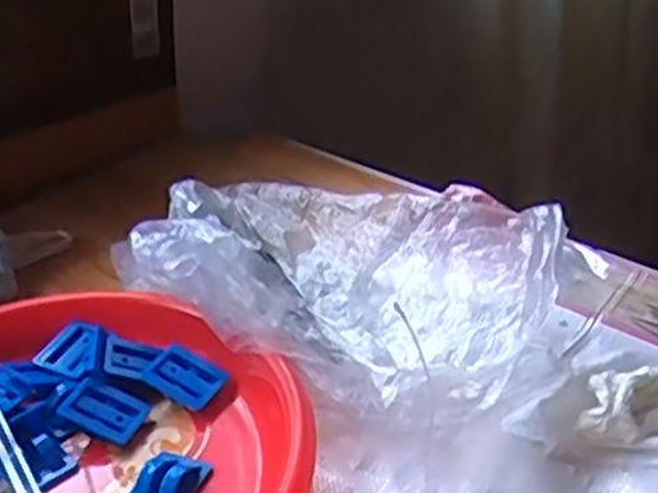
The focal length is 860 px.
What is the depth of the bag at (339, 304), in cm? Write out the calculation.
Edge pixels: (116, 272), (559, 284)
True span: about 27.4 cm
Apparent span = sqrt((559 - 116)^2 + (284 - 272)^2) = 443 px
Distance = focal length * true span / apparent span = 860 * 27.4 / 443 = 53.2 cm
